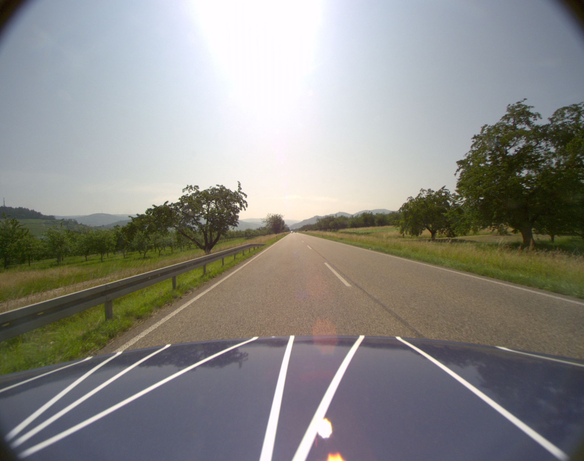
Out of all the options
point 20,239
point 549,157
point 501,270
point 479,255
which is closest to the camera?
point 501,270

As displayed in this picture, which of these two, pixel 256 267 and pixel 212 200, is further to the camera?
pixel 212 200

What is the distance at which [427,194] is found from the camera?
1182 inches

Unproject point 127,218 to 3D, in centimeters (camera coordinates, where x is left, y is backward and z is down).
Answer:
(1371, -1721, -98)

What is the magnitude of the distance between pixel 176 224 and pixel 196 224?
8.87ft

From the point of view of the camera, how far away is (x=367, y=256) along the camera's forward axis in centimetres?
1236

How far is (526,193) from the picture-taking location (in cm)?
1570

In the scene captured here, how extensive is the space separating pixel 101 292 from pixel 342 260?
9893 mm

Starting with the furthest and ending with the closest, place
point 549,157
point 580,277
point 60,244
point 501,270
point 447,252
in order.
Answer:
point 60,244 > point 549,157 > point 447,252 > point 501,270 > point 580,277

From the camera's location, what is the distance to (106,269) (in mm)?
20263

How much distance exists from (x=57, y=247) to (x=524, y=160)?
52198mm

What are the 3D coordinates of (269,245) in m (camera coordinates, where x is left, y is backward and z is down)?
(2.77, -24.77, 1.77)

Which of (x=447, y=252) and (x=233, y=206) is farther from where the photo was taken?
(x=233, y=206)

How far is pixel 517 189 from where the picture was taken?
15467 mm

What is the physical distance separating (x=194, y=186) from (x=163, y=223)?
4289 mm

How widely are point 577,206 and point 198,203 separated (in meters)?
27.8

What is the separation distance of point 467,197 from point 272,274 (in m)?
17.9

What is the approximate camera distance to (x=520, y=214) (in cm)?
1597

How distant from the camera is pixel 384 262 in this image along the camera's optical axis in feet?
33.0

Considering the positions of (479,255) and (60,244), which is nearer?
(479,255)

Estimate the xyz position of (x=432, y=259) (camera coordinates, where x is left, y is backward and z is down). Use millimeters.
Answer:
(-7392, -10856, 1546)

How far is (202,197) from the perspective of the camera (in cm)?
1791

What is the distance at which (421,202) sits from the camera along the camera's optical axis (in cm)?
2903
